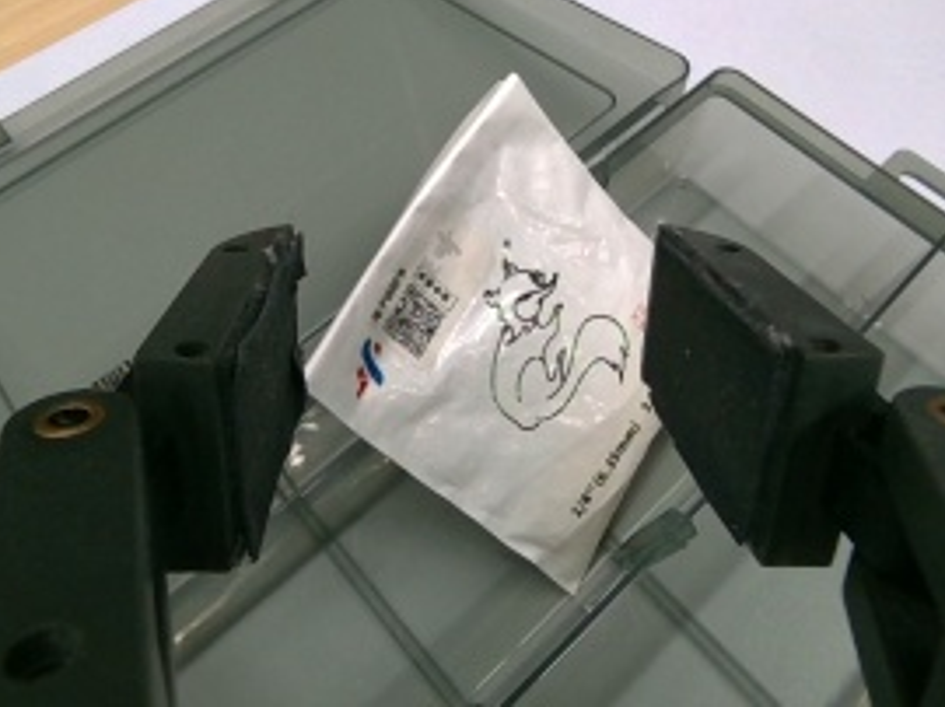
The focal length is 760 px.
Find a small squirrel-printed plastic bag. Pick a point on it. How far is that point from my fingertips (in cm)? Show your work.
Where the fingertips would meet: at (495, 300), depth: about 11.2 cm
Small squirrel-printed plastic bag: at (474, 362), depth: about 15.5 cm
Ahead = object depth - fingertip depth = 15.5 - 11.2 = 4.3 cm
Right of the fingertips: about 0.0 cm
Down from the fingertips: about 1.3 cm
Straight-line distance = sqrt(ahead^2 + right^2 + down^2) = sqrt(4.3^2 + 0.0^2 + 1.3^2) = 4.5 cm
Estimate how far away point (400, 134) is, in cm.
22.5
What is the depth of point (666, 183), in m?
0.216
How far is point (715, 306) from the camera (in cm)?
9.0
